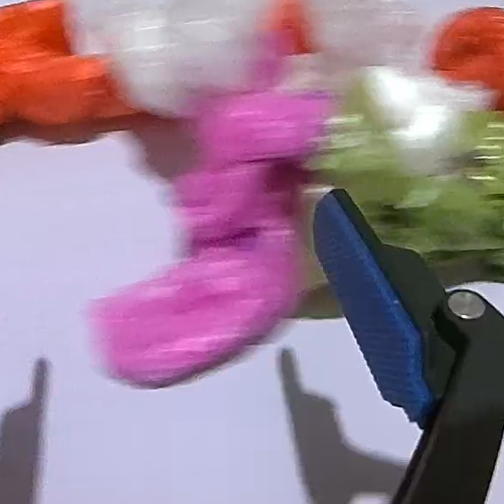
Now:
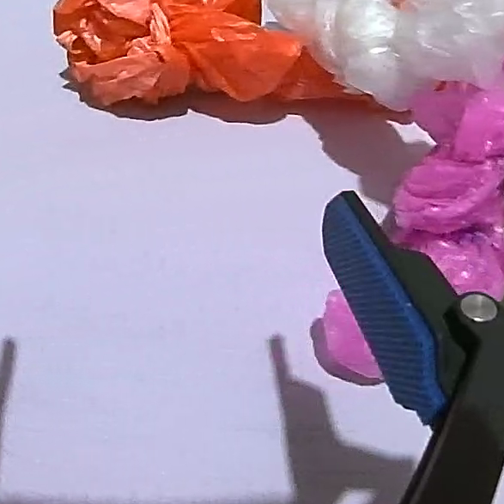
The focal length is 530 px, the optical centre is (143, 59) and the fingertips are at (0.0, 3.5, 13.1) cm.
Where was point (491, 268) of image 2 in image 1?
[273, 272]
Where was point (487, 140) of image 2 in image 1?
[240, 145]
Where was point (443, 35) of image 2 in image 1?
[192, 45]
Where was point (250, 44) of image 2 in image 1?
[49, 71]
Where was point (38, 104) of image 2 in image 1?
out of view
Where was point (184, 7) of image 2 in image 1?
out of view
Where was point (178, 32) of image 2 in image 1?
out of view
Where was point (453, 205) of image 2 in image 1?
[215, 212]
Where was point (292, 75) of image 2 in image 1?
[99, 95]
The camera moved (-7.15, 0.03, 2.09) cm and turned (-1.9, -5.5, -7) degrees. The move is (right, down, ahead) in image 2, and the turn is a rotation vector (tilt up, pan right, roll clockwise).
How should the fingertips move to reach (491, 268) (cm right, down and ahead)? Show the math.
Match in image 1: (273, 272)
Lens distortion: too large to triangulate
Depth: about 14.8 cm
Right of the camera: about 12.4 cm
Down from the camera: about 7.4 cm
Offset = (right, down, depth) - fingertips = (12.4, 7.4, 14.8) - (0.0, 3.5, 13.1) = (12.4, 3.9, 1.7) cm
Would closing now pinch that exact spot? no
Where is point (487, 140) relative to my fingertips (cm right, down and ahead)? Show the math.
Match in image 1: (240, 145)
Lens distortion: too large to triangulate
Depth: about 15.2 cm
Right of the camera: about 11.8 cm
Down from the camera: about 2.8 cm
Offset = (right, down, depth) - fingertips = (11.8, 2.8, 15.2) - (0.0, 3.5, 13.1) = (11.8, -0.7, 2.1) cm
Would closing now pinch that exact spot? no
